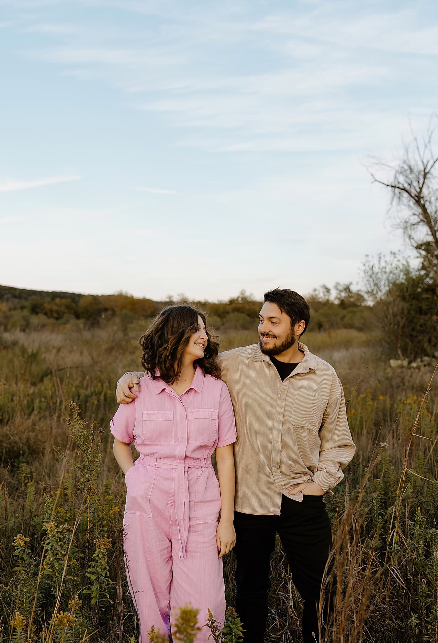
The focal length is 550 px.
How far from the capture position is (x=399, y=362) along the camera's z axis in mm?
11617

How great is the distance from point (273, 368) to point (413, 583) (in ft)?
4.54

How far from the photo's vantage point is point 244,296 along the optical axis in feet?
112

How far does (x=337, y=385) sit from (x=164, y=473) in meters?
0.98

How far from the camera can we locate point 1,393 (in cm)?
662

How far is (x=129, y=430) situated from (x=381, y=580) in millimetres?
1607

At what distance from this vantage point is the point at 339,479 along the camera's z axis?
2.70 m

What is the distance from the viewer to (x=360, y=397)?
18.2 ft

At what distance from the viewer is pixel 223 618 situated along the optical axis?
240 centimetres

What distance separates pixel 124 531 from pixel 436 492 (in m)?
2.07

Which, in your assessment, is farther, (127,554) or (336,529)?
(336,529)

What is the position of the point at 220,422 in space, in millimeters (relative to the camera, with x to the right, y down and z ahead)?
(8, 483, 2618)

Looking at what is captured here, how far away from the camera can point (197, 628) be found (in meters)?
1.15

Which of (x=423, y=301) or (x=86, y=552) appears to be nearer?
(x=86, y=552)

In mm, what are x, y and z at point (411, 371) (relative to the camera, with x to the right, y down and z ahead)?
(3006, 791, 8670)

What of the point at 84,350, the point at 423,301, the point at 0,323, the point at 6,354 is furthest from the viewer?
the point at 0,323

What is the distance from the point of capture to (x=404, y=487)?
148 inches

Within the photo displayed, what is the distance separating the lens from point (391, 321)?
43.7 feet

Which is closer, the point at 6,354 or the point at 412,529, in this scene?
the point at 412,529

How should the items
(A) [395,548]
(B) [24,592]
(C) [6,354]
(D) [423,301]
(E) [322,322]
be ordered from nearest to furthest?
(B) [24,592], (A) [395,548], (C) [6,354], (D) [423,301], (E) [322,322]

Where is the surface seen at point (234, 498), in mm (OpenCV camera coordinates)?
(73, 849, 2623)

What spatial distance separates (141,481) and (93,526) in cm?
113

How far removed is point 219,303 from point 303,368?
31466mm
